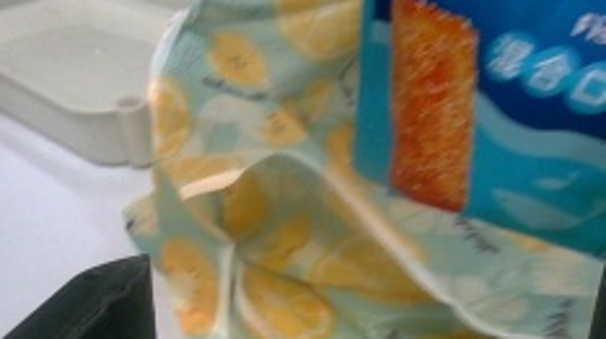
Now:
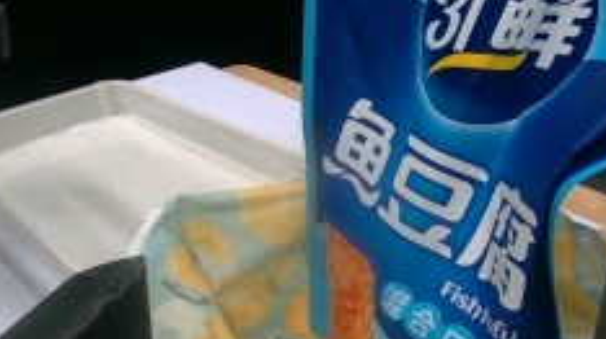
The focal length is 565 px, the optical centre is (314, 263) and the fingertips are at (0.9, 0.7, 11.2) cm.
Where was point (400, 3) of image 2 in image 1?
out of view
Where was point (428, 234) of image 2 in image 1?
out of view
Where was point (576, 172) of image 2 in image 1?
out of view
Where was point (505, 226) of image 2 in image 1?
out of view
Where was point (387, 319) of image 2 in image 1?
[496, 83]
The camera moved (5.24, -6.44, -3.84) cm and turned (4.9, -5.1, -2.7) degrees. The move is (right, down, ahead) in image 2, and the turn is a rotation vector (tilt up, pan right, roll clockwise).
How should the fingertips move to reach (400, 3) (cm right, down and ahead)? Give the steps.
In image 1: out of view, so can't triangulate
Depth by eye ≈ 21.1 cm
Right of the camera = (x - centre x) · depth / focal length = (400 - 314) · 21.1 / 565 = 3.2 cm
Down from the camera = (y - centre y) · depth / focal length = (3 - 263) · 21.1 / 565 = -9.7 cm
From the fingertips = (right, down, depth) - fingertips = (3.2, -9.7, 21.1) - (0.9, 0.7, 11.2) = (2.3, -10.4, 9.9) cm
Between the fingers? no
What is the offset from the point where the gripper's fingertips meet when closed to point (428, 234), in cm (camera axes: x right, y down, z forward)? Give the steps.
In image 1: out of view, so can't triangulate
Depth by eye ≈ 21.2 cm
Right of the camera = (x - centre x) · depth / focal length = (428 - 314) · 21.2 / 565 = 4.3 cm
Down from the camera = (y - centre y) · depth / focal length = (234 - 263) · 21.2 / 565 = -1.1 cm
From the fingertips = (right, down, depth) - fingertips = (4.3, -1.1, 21.2) - (0.9, 0.7, 11.2) = (3.4, -1.8, 10.0) cm
Between the fingers? no
